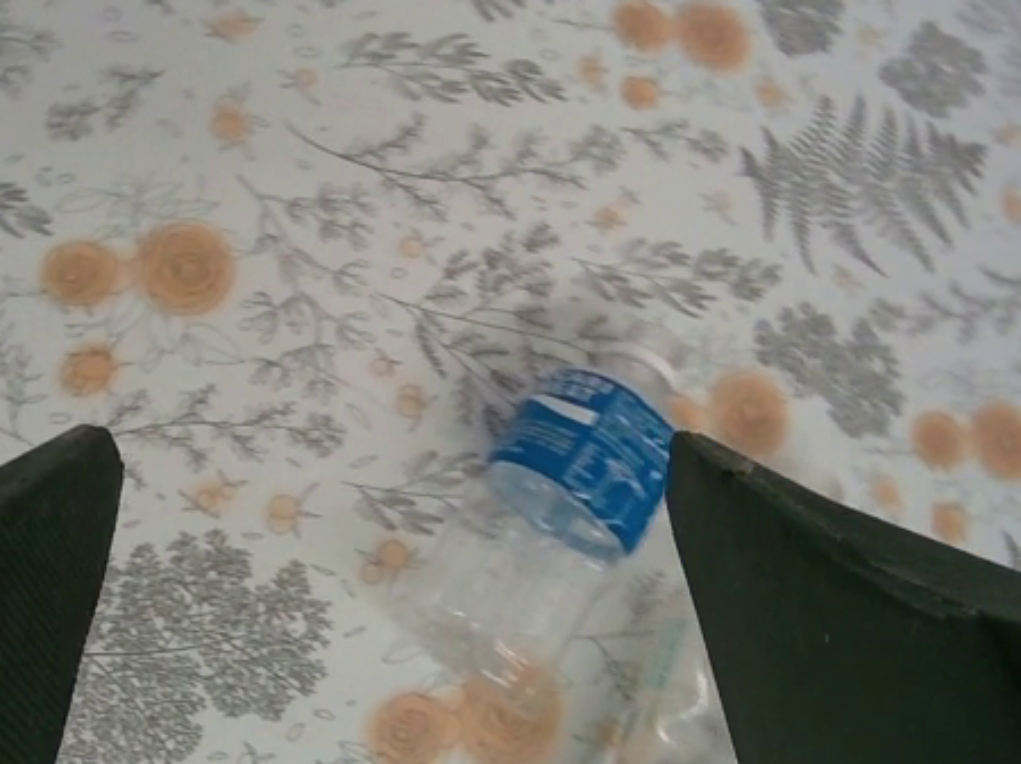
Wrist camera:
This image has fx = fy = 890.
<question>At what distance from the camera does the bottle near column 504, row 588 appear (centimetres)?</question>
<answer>Roughly 36.5 centimetres.</answer>
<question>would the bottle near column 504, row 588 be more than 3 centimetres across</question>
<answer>Yes.</answer>
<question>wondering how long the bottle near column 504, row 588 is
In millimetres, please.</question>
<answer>Roughly 176 millimetres.</answer>
